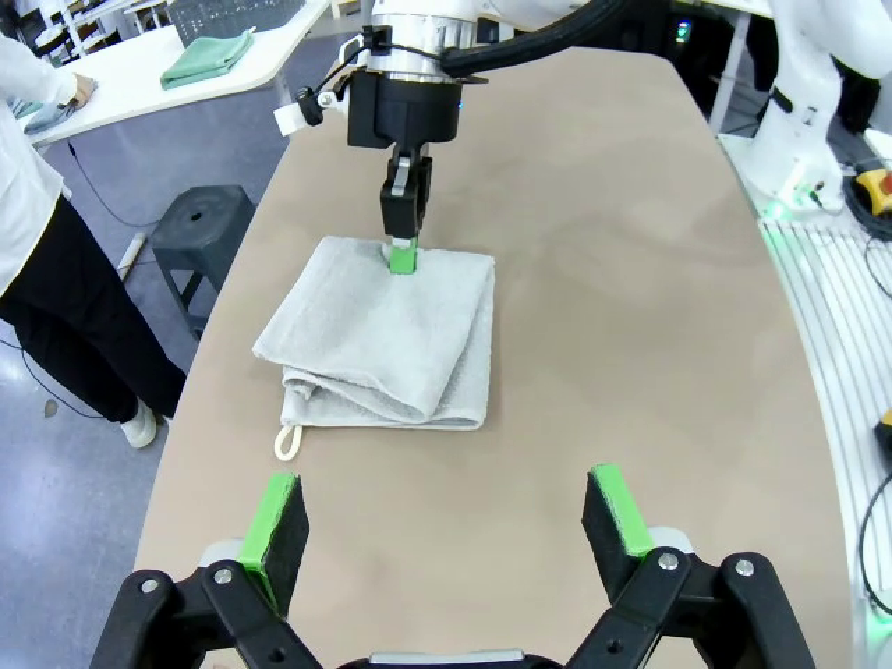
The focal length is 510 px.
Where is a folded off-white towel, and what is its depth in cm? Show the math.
Position in the image: (392, 328)
Edge pixels: (264, 330), (493, 338)
Span in the image = sqrt((493 - 264)^2 + (338 - 330)^2) = 229 px
Actual span: about 19.6 cm
Depth = focal length * actual span / span in the image = 510 * 19.6 / 229 = 43.7 cm
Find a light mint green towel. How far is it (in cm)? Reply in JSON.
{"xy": [204, 57], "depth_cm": 84.0}
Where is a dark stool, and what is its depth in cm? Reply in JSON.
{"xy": [197, 237], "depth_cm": 125.5}
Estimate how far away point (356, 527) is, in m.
0.36
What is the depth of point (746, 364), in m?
0.41
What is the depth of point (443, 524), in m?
0.36
